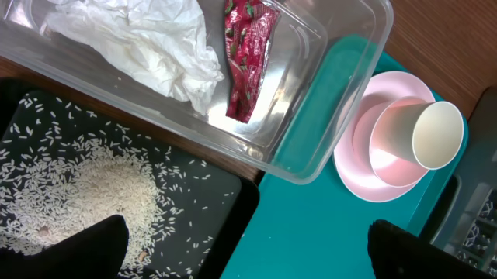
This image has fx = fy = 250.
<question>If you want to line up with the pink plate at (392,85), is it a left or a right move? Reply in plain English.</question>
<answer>Measured against the claw, the pink plate at (392,85) lies right.</answer>
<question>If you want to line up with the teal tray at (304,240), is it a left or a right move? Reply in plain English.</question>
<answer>Measured against the claw, the teal tray at (304,240) lies right.</answer>
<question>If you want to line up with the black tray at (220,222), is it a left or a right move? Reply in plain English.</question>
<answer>Measured against the claw, the black tray at (220,222) lies left.</answer>
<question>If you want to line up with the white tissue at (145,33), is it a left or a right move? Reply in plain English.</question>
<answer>Measured against the claw, the white tissue at (145,33) lies left.</answer>
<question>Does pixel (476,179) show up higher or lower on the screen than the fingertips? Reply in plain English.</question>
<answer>In the picture, pixel (476,179) appears higher than the fingertips.</answer>
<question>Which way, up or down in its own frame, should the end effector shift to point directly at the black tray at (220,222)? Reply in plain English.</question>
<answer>For pointing at the black tray at (220,222), the required vertical shift in the gripper's frame is down.</answer>
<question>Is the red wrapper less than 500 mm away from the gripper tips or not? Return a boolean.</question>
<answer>True</answer>
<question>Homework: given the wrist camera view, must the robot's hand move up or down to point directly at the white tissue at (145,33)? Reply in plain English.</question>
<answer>For pointing at the white tissue at (145,33), the required shift in the wrist image is up.</answer>
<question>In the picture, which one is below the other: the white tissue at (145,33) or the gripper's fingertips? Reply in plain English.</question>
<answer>The gripper's fingertips appear below the white tissue at (145,33) in the picture.</answer>
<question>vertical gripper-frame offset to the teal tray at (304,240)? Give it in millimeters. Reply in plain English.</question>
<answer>For the arm to point straight at the teal tray at (304,240), its up/down shift in the gripper's own frame is 220 mm down.</answer>
